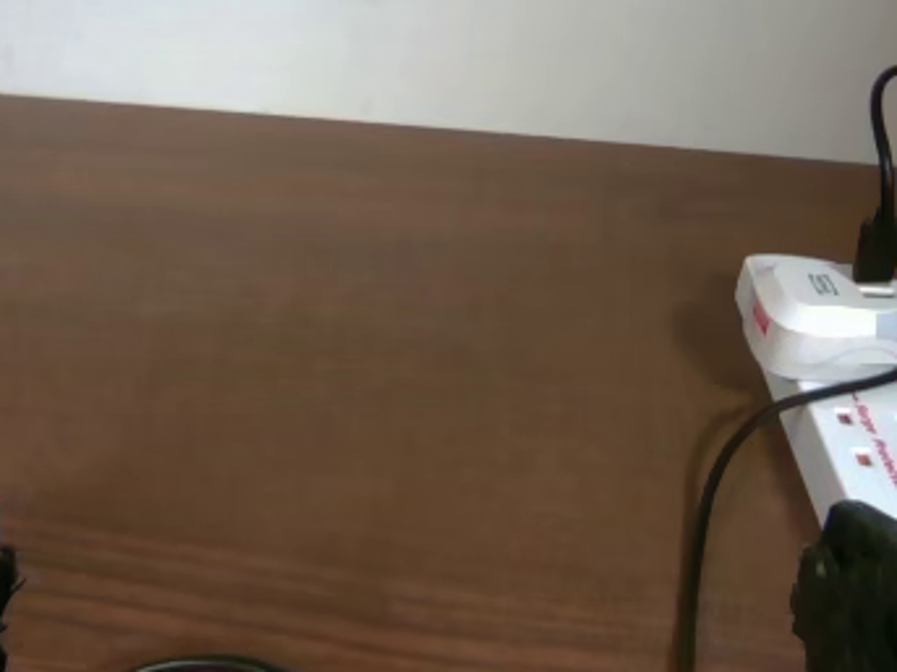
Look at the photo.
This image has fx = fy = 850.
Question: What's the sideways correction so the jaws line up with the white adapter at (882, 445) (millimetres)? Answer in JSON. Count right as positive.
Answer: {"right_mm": 175}

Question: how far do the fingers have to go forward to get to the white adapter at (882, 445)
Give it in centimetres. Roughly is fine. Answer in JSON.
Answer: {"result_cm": 18}

